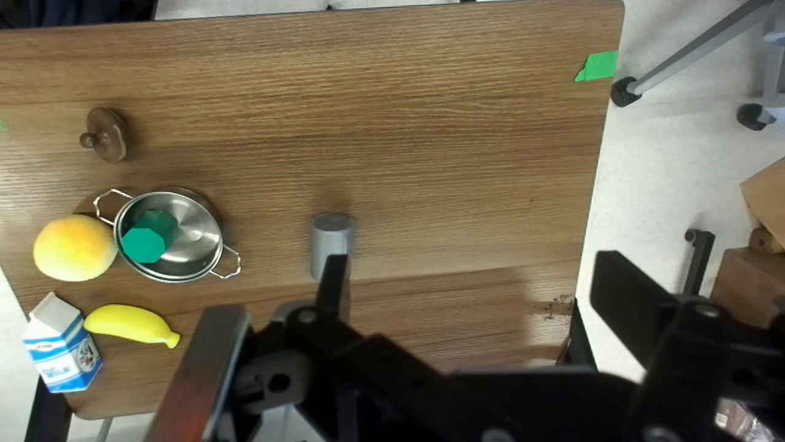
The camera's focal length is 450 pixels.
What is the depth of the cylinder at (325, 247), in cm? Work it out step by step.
Actual span ≈ 4.1 cm
Edges: (311, 247), (351, 247)
Span in the image = 351 - 311 = 40 px
Depth = focal length · actual span / span in the image = 450 · 4.1 / 40 = 46.1 cm
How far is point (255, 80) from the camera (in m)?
0.40
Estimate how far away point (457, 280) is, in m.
0.52
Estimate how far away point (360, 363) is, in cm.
9.0
